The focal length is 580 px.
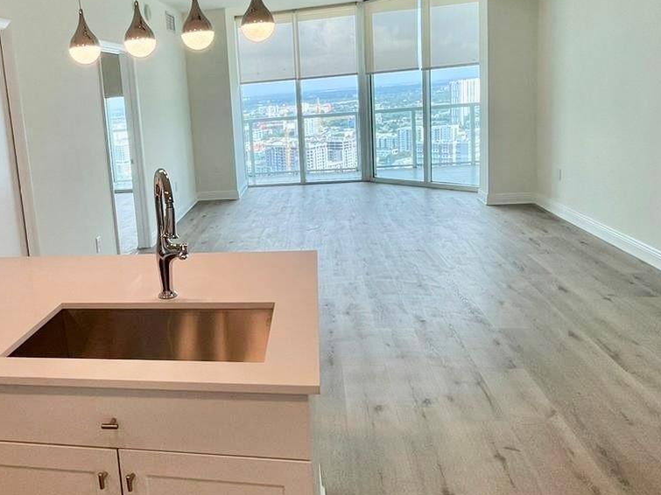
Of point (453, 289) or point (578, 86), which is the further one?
point (578, 86)

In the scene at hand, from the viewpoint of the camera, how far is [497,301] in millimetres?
4236

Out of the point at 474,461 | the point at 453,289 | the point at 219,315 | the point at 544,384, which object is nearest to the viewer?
the point at 219,315

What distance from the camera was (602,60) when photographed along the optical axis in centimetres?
543

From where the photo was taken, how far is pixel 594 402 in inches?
119

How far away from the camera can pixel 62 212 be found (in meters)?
3.66

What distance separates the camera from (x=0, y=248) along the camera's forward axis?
9.61 ft

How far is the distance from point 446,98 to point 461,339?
195 inches

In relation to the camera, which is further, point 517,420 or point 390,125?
point 390,125

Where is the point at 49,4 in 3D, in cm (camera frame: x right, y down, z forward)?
(-191, -167, 350)

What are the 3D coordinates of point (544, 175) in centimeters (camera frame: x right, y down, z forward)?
(217, -83, 693)

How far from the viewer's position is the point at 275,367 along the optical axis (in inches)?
53.2

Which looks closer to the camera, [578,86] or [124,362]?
[124,362]

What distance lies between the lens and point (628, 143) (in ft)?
17.2

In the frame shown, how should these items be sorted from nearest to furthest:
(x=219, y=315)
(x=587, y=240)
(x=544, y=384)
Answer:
1. (x=219, y=315)
2. (x=544, y=384)
3. (x=587, y=240)

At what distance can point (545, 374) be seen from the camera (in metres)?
3.27

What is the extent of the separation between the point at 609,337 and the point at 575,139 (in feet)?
9.70

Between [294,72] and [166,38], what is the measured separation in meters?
2.51

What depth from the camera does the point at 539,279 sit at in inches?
185

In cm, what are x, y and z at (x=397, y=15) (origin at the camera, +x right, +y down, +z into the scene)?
(82, -318, 803)

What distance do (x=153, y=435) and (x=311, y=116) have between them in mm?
7935

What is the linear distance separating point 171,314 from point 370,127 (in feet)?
24.3

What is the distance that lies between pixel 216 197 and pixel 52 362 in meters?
6.94
